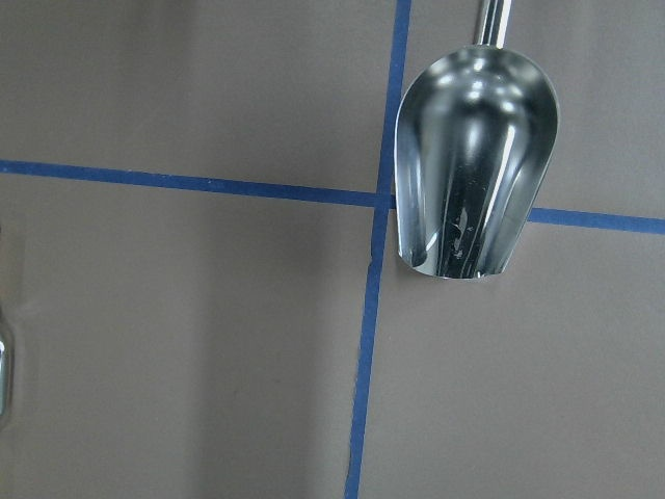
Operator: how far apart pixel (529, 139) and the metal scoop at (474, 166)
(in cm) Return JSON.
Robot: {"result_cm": 3.5}
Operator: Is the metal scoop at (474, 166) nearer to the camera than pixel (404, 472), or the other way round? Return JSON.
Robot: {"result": "metal scoop at (474, 166)"}
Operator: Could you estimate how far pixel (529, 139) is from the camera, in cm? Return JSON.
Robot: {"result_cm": 29.0}
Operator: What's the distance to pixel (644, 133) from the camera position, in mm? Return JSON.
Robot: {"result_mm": 320}
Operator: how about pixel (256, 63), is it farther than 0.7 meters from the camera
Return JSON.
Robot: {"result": false}
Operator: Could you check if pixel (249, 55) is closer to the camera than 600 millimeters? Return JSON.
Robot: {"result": true}
